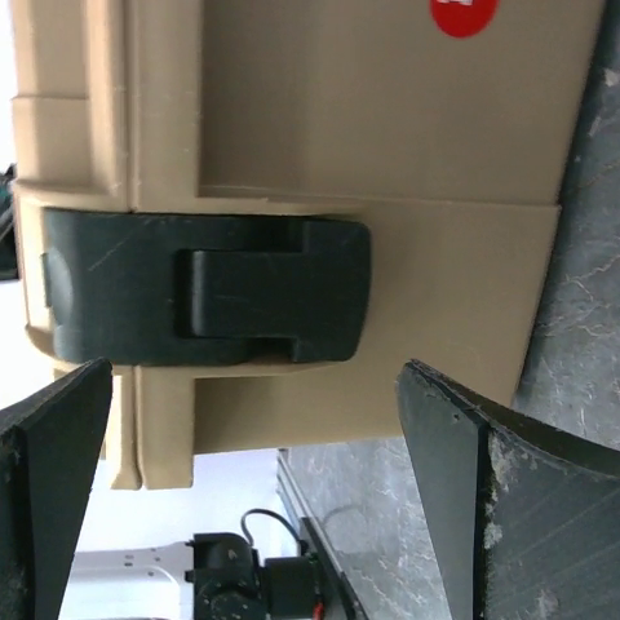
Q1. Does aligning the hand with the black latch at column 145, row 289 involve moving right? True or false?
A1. False

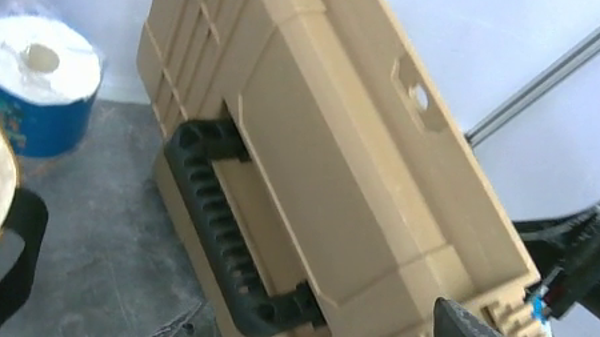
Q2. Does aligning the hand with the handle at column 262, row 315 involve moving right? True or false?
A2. False

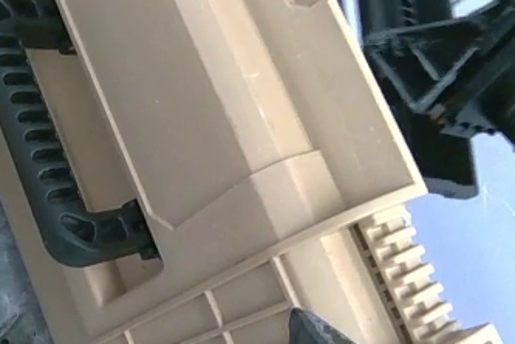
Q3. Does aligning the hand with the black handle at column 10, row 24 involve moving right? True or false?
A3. False

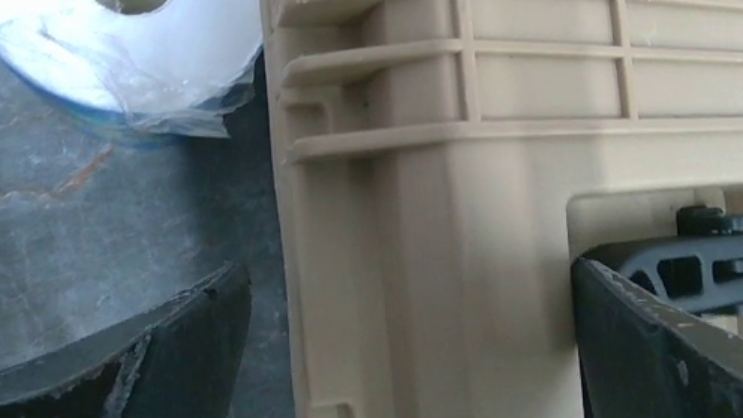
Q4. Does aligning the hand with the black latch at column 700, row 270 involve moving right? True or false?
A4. True

